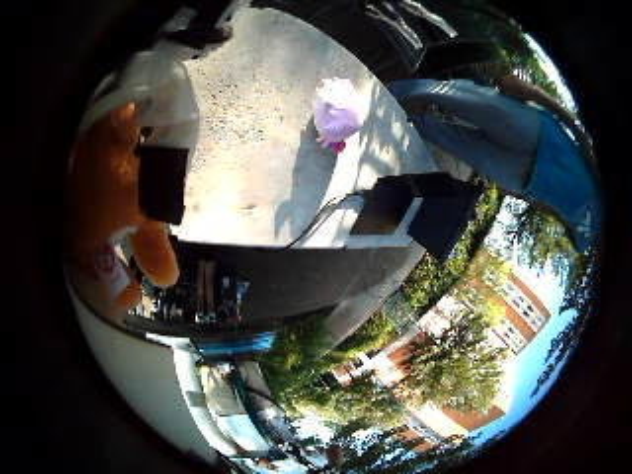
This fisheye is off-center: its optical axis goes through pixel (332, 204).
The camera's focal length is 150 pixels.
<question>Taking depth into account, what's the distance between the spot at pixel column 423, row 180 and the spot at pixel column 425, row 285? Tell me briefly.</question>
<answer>Around 4.56 m, point to point.</answer>
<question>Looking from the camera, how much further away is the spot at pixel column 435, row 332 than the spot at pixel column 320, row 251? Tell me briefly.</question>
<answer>About 2.58 m further away.</answer>
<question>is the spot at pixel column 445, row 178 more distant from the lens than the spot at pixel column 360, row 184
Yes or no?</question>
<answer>no</answer>
